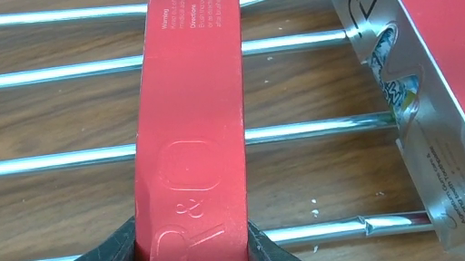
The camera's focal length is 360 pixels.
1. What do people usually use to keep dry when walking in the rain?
An umbrella
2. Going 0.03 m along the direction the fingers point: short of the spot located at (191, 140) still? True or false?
False.
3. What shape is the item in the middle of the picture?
It is a long, narrow rectangular box.
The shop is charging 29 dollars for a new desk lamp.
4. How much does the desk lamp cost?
29 dollars
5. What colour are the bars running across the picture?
Shiny silver
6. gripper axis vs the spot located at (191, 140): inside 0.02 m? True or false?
False.
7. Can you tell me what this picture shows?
A long red box is held above shiny metal bars and a brown wood-grain surface, with part of a red and silver package at the right.
